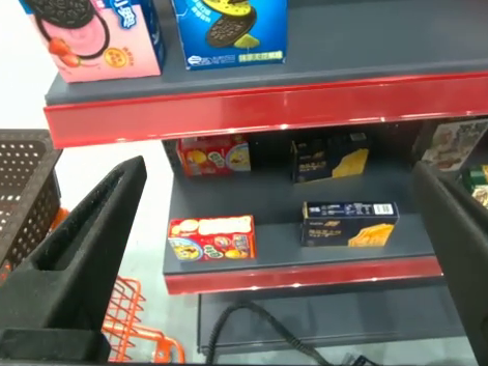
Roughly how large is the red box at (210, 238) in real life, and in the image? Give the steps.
True size: about 16.6 cm
Endpoints: (169, 240), (254, 237)
Size in the image = sqrt((254 - 169)^2 + (240 - 237)^2) = 85 px
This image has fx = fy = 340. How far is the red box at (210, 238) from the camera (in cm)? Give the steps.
Depth = focal length * true size / size in the image = 340 * 16.6 / 85 = 66.4 cm
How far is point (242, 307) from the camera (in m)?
1.102
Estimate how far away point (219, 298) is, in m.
1.132
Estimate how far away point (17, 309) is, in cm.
7.2
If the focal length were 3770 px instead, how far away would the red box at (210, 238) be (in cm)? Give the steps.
Depth = focal length * true size / size in the image = 3770 * 16.6 / 85 = 736.3 cm
